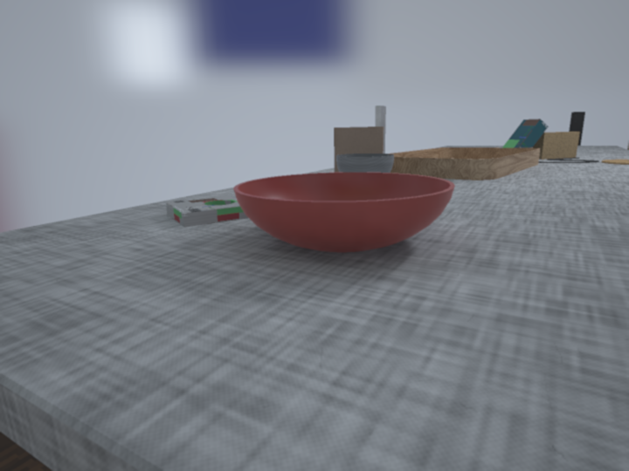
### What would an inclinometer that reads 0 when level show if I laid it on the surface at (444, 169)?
90 deg.

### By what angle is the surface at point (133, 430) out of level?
0 deg.

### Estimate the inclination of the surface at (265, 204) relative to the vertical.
13 deg.

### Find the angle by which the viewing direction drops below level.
15 deg.

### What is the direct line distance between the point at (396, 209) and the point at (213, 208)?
21 cm.

